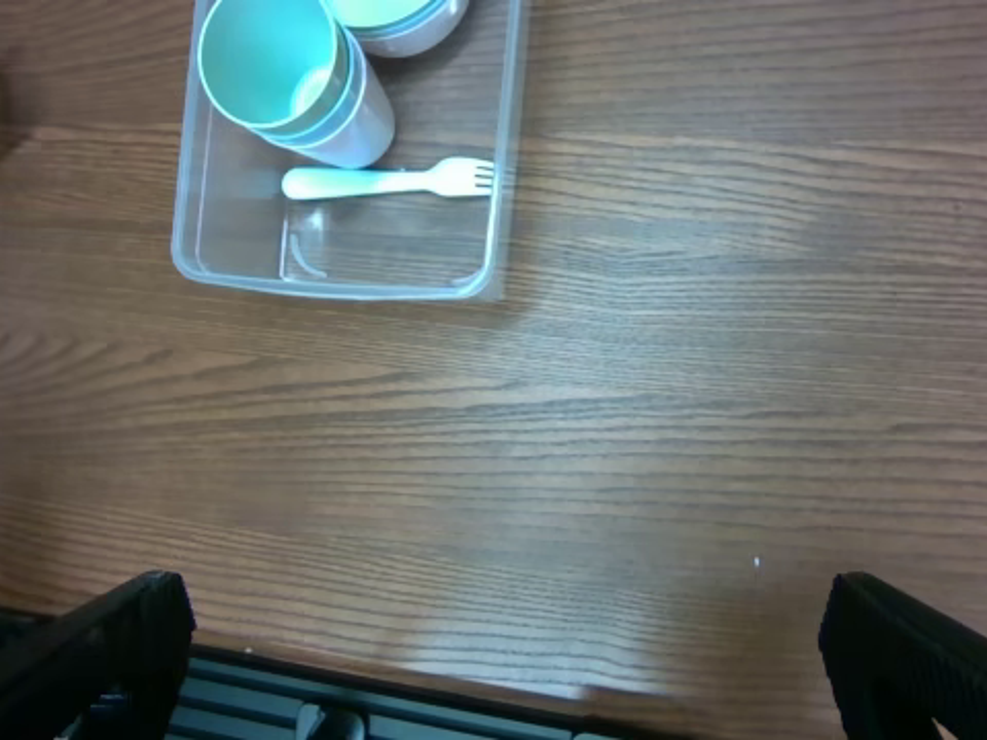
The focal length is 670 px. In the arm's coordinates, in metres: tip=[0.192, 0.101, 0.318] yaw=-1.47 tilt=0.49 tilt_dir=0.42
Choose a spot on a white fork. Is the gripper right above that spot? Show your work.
White fork: at (463, 175)
Where the gripper would land: (581, 440)
Gap right in the picture ≈ -0.076 m
Gap up in the picture ≈ 0.167 m
Picture right, in the arm's axes = (cos(yaw), sin(yaw)) = (cos(-1.47), sin(-1.47)) = (0.101, -0.995)
Picture up, in the arm's axes = (-sin(yaw), cos(yaw)) = (0.995, 0.101)
Move = gap right × picture right + gap up × picture up = -0.076 × (0.101, -0.995) + 0.167 × (0.995, 0.101) = (0.158, 0.092) m
Goal = tip + move = (0.192, 0.101) + (0.158, 0.092) = (0.350, 0.193) m
Distance to move = √(0.158² + 0.092²) = 0.183 m
Lined up (within 0.02 m)? 0.183 ≥ 0.02, so no
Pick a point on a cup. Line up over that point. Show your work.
Cup: at (288, 81)
Where the gripper would land: (581, 440)
Gap right in the picture ≈ -0.167 m
Gap up in the picture ≈ 0.209 m
Picture right, in the arm's axes = (cos(yaw), sin(yaw)) = (cos(-1.47), sin(-1.47)) = (0.101, -0.995)
Picture up, in the arm's axes = (-sin(yaw), cos(yaw)) = (0.995, 0.101)
Move = gap right × picture right + gap up × picture up = -0.167 × (0.101, -0.995) + 0.209 × (0.995, 0.101) = (0.191, 0.187) m
Goal = tip + move = (0.192, 0.101) + (0.191, 0.187) = (0.383, 0.288) m
Distance to move = √(0.191² + 0.187²) = 0.267 m
Lined up already (within 0.02 m)? 0.267 ≥ 0.02, so no
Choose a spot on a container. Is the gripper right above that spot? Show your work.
Container: at (389, 247)
Where the gripper would land: (581, 440)
Gap right in the picture ≈ -0.130 m
Gap up in the picture ≈ 0.127 m
Picture right, in the arm's axes = (cos(yaw), sin(yaw)) = (cos(-1.47), sin(-1.47)) = (0.101, -0.995)
Picture up, in the arm's axes = (-sin(yaw), cos(yaw)) = (0.995, 0.101)
Move = gap right × picture right + gap up × picture up = -0.130 × (0.101, -0.995) + 0.127 × (0.995, 0.101) = (0.113, 0.142) m
Goal = tip + move = (0.192, 0.101) + (0.113, 0.142) = (0.305, 0.243) m
Distance to move = √(0.113² + 0.142²) = 0.181 m
Lined up (within 0.02 m)? 0.181 ≥ 0.02, so no
